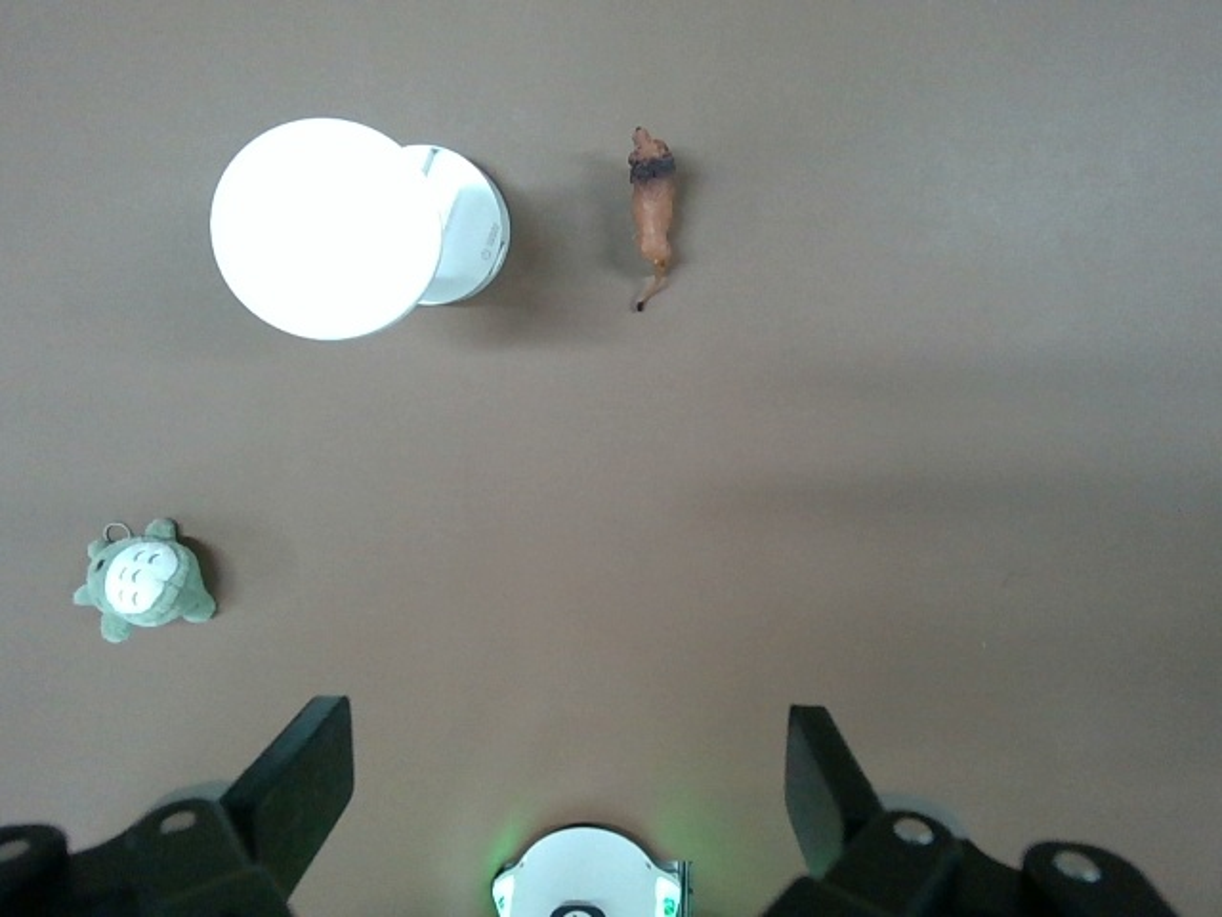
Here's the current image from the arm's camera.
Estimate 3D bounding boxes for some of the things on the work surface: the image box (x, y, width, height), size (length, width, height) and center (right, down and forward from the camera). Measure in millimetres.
1. white round lamp: [210, 118, 300, 222], [119, 113, 235], [-140, -147, 487] mm
2. brown animal figurine: [628, 126, 48, 185], [124, 31, 68], [31, -176, 560] mm

